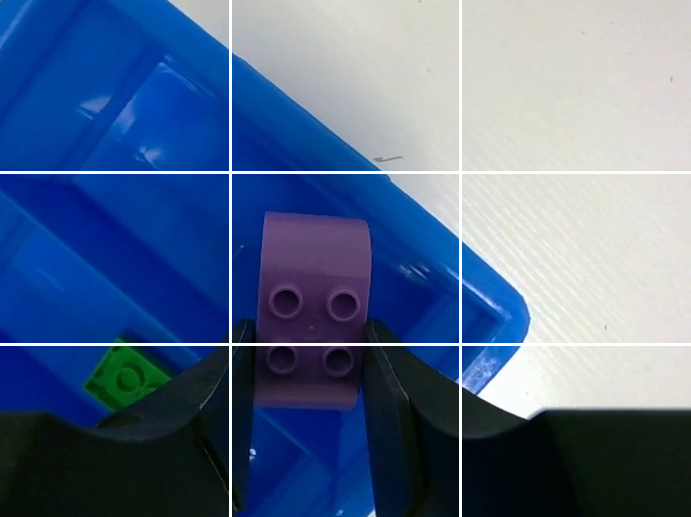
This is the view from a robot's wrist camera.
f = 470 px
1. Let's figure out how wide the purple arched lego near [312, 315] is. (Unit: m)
around 0.031 metres
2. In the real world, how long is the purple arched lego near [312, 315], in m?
around 0.058 metres
